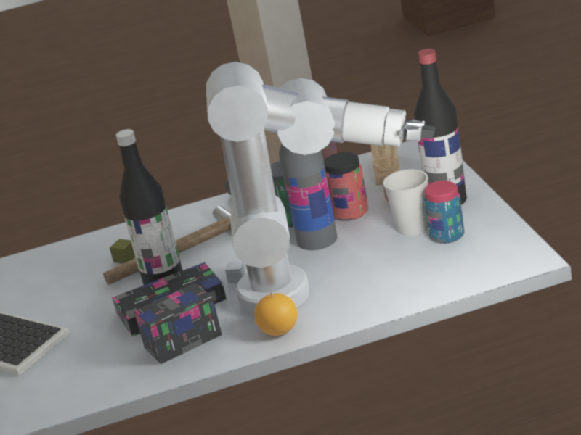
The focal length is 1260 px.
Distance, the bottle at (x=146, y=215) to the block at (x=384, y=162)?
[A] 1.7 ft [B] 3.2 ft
A
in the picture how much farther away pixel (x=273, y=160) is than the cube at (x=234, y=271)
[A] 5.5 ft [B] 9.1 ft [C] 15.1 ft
A
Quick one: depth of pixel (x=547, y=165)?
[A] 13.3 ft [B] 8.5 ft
A
